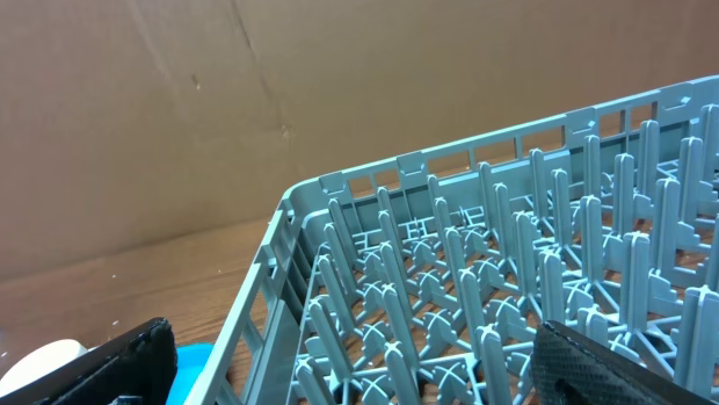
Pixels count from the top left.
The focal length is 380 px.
**Need the closer of pixel column 348, row 65 and pixel column 40, row 245 to the camera.**
pixel column 348, row 65

**I'd like the distance from the camera to pixel column 716, row 195. [inches]**
13.8 inches

**Please give distance of pixel column 707, row 308 from pixel column 716, row 195. [inches]**
9.2 inches

**Please tell me the depth of pixel column 351, row 377 as seen from the camera. [inches]**
11.4 inches

